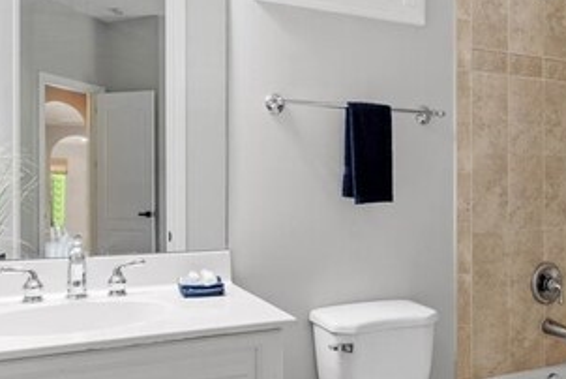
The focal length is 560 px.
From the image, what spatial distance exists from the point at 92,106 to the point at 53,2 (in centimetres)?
28

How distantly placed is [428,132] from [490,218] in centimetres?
41

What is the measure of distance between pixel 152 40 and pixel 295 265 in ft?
2.63

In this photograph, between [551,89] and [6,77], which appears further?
[551,89]

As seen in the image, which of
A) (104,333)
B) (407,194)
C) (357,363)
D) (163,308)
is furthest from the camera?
(407,194)

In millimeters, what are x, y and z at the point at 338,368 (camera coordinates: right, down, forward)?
(170, 540, 1643)

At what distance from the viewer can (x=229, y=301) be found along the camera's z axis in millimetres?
1407

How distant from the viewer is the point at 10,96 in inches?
60.3

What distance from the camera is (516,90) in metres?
2.08

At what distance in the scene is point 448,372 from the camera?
1.96 m

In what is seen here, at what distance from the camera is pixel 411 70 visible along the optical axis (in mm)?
1939

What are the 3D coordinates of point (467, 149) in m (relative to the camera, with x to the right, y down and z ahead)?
(0.68, -0.15, 1.99)

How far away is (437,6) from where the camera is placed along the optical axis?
77.6 inches

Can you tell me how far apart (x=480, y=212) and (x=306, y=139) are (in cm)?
73

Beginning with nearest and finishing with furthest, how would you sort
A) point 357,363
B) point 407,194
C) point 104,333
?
point 104,333, point 357,363, point 407,194

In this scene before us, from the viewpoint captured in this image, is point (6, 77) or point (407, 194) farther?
point (407, 194)

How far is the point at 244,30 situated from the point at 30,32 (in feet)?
1.93

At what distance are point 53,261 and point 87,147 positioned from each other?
32 centimetres

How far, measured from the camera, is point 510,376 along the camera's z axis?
6.60ft

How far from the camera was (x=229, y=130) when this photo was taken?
5.61 ft

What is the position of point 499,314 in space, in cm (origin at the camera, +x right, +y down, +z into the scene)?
(82, 47, 203)

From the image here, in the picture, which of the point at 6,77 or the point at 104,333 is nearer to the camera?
the point at 104,333

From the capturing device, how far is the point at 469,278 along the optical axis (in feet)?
6.51
